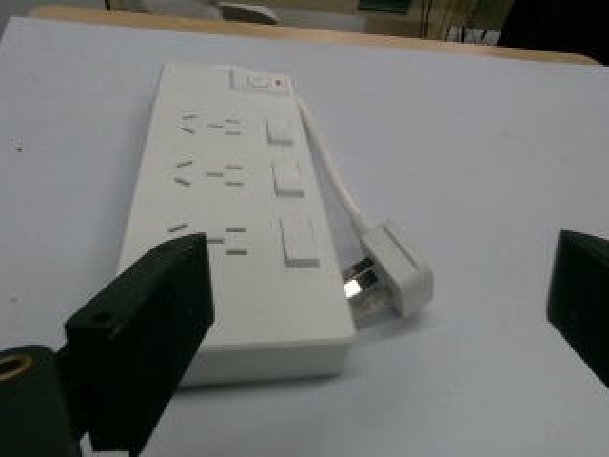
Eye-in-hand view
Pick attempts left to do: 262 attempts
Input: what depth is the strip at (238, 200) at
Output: Around 194 millimeters
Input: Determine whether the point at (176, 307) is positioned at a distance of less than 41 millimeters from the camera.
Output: No
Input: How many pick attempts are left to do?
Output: There are 262 attempts left to do.
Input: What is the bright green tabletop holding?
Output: The tabletop is pale, not green; it holds a power strip.
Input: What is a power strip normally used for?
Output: It is used to supply electricity to several devices from a single wall outlet.
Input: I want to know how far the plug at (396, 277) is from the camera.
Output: Around 167 millimeters
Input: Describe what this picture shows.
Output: A white power strip with its cord and plug lies on a pale tabletop, with black gripper fingers at the left and right edges.
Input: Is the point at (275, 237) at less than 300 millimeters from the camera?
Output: Yes
